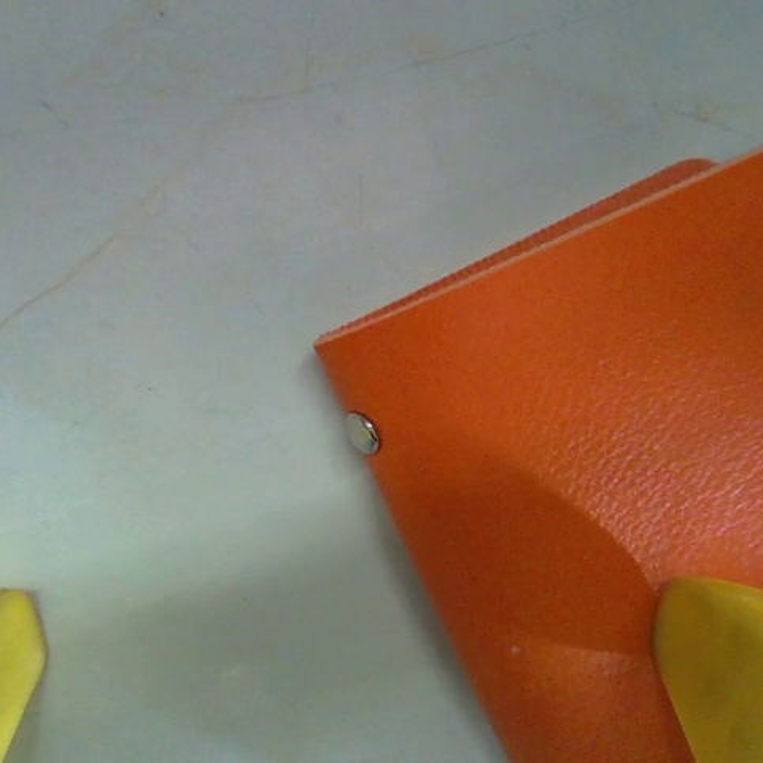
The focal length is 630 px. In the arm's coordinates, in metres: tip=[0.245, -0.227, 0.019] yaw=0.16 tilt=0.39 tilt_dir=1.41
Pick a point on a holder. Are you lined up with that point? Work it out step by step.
Holder: pixel (615, 399)
Going straight down, the gripper lands at: (336, 601)
Error right in the image: about 0.037 m
Error up in the image: about 0.033 m
Image right, in the arm's axes = (cos(yaw), sin(yaw)) = (cos(0.16), sin(0.16)) = (0.987, 0.159)
Image up, in the arm's axes = (-sin(yaw), cos(yaw)) = (-0.159, 0.987)
Move = error right * image right + error up * image up = 0.037 * (0.987, 0.159) + 0.033 * (-0.159, 0.987) = (0.031, 0.038) m
Target = tip + move = (0.245, -0.227) + (0.031, 0.038) = (0.276, -0.189) m
Distance to move = sqrt(0.031^2 + 0.038^2) = 0.049 m
Lined up (within 0.02 m)? 0.049 >= 0.02, so no
